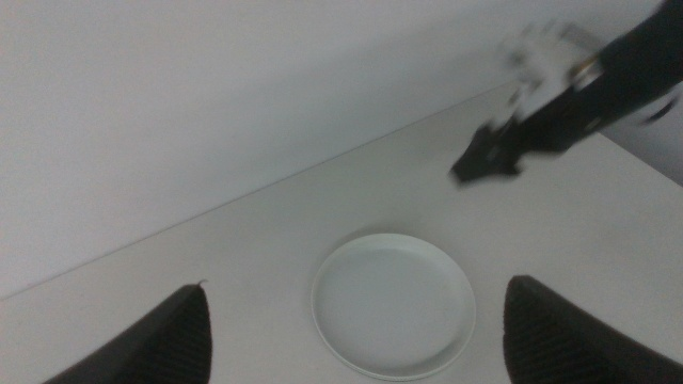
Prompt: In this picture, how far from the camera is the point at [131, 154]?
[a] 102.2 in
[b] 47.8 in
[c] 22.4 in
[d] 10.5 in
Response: [c] 22.4 in

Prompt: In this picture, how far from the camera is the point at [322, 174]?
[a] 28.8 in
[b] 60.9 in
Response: [a] 28.8 in

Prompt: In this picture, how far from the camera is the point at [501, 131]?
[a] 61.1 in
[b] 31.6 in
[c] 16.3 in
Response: [c] 16.3 in

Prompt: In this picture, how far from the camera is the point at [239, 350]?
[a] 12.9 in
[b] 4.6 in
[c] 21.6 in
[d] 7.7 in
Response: [c] 21.6 in

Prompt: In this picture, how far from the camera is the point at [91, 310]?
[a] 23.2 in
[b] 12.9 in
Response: [a] 23.2 in

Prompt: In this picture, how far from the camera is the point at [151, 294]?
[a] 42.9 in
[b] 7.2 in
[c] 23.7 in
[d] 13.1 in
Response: [c] 23.7 in

